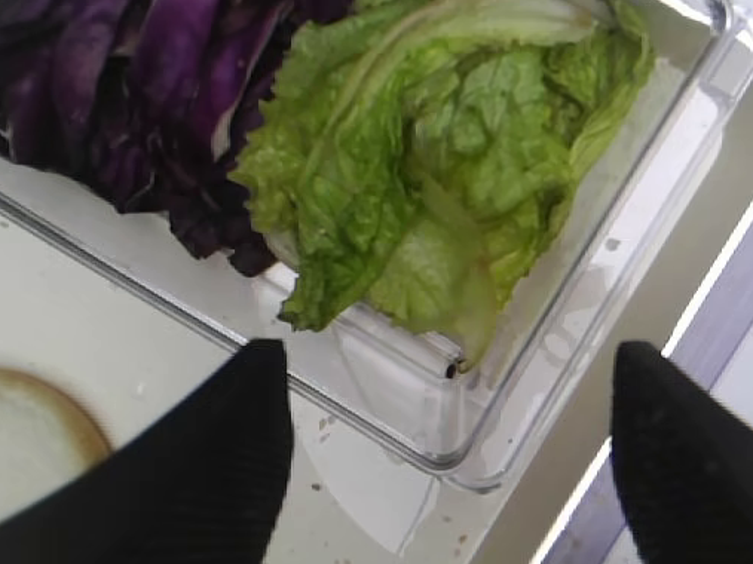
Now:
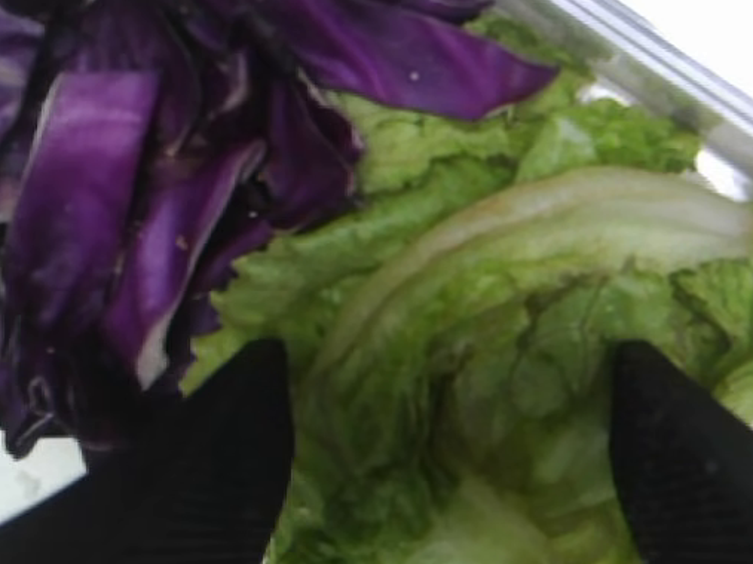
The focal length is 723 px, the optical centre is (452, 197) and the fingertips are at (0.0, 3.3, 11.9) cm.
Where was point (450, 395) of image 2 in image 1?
[414, 135]
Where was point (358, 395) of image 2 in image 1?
[357, 135]
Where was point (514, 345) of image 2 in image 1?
[451, 100]
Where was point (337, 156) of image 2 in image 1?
out of view
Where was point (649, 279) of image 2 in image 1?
[527, 54]
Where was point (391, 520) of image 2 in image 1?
[380, 222]
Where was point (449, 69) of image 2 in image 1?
out of view
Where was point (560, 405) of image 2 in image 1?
[481, 143]
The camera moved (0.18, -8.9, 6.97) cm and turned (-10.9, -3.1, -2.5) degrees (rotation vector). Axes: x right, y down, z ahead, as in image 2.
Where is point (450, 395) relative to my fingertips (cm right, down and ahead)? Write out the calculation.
Same point in image 1: (414, 135)
Lens distortion: small
With the camera's turn undone = (414, 135) rotated by (10.9, 3.1, 2.5) degrees = (459, -8)
Disparity in y = -8 - 395 = -403 px
Pixels from centre = -8 - 197 = -205 px
Depth = (focal length * move down - pixels from centre * move ahead) / disparity = (723 * (-8.9) - (-205) * 6.97) / (-403) = (-6434.7 - (-1428.85)) / (-403) = -5005.85 / (-403) = 12.4 cm
Right of the camera = (x - centre x) * depth / focal length = (450 - 452) * 12.4 / 723 = 0.0 cm
Down from the camera = (y - centre y) * depth / focal length = (395 - 197) * 12.4 / 723 = 3.4 cm
From the fingertips = (right, down, depth) - fingertips = (0.0, 3.4, 12.4) - (0.0, 3.3, 11.9) = (0.0, 0.1, 0.5) cm
Between the fingers? yes
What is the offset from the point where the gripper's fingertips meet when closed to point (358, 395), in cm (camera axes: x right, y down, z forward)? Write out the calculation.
Same point in image 1: (357, 135)
Lens distortion: small
With the camera's turn undone = (357, 135) rotated by (10.9, 3.1, 2.5) degrees = (400, -10)
Disparity in y = -10 - 395 = -405 px
Pixels from centre = -10 - 197 = -207 px
Depth = (focal length * move down - pixels from centre * move ahead) / disparity = (723 * (-8.9) - (-207) * 6.97) / (-405) = (-6434.7 - (-1442.79)) / (-405) = -4991.91 / (-405) = 12.3 cm
Right of the camera = (x - centre x) * depth / focal length = (358 - 452) * 12.3 / 723 = -1.6 cm
Down from the camera = (y - centre y) * depth / focal length = (395 - 197) * 12.3 / 723 = 3.4 cm
From the fingertips = (right, down, depth) - fingertips = (-1.6, 3.4, 12.3) - (0.0, 3.3, 11.9) = (-1.6, 0.1, 0.4) cm
Between the fingers? yes
